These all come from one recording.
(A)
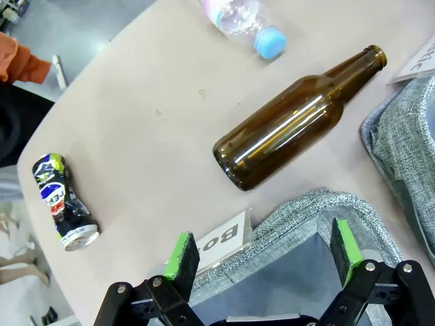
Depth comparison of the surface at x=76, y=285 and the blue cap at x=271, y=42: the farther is the surface at x=76, y=285.
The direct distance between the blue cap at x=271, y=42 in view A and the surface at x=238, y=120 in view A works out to nine centimetres.
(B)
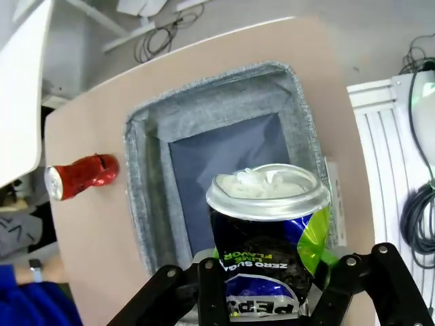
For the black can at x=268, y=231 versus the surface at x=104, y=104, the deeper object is the surface at x=104, y=104.
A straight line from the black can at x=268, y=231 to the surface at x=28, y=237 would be one hundred thirty-two centimetres long.
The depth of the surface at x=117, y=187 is thirty-eight centimetres.
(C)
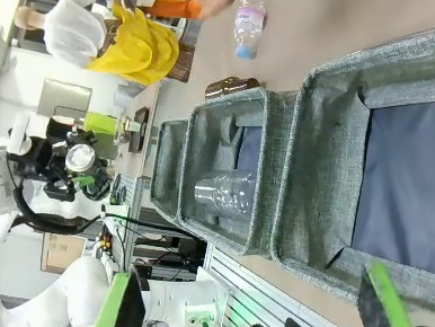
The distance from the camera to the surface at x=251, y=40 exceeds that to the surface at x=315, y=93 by thirty-four centimetres.
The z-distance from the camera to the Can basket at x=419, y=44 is twenty-nine centimetres.
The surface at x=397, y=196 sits thirty-eight centimetres from the camera.
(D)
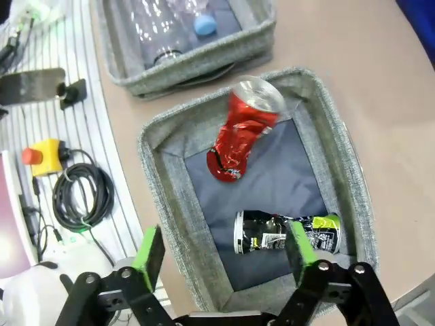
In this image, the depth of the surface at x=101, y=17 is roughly twenty-eight centimetres.
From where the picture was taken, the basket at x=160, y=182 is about twenty-seven centimetres away.
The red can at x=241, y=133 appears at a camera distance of twenty-five centimetres.
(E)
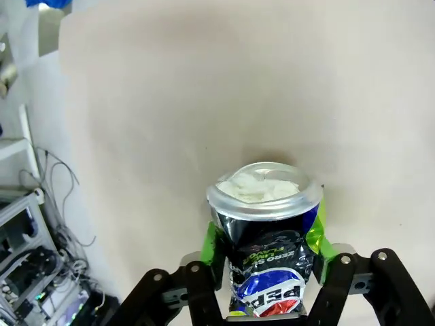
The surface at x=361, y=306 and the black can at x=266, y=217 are seventeen centimetres apart.
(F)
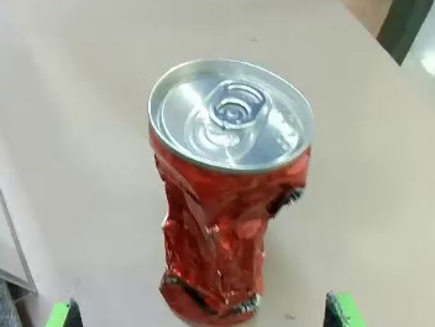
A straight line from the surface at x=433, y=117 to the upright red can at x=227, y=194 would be twenty-three centimetres long.
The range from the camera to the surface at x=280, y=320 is twenty-one centimetres.
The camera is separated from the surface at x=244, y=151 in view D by twenty-seven centimetres.
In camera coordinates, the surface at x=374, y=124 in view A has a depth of twenty-one centimetres.
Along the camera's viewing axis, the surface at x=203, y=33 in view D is thirty-two centimetres out.
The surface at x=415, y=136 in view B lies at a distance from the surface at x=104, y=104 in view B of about fifty-six centimetres.
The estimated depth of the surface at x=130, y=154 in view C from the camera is two hundred sixty-seven centimetres.
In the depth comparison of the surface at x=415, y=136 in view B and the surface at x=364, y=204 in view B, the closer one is the surface at x=364, y=204 in view B.
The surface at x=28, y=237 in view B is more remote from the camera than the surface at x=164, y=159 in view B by fifty-nine centimetres.
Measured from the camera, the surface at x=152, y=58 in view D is thirty-four centimetres away.
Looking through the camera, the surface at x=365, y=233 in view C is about forty-one centimetres away.
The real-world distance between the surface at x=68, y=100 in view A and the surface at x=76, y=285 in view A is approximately twenty-eight centimetres.
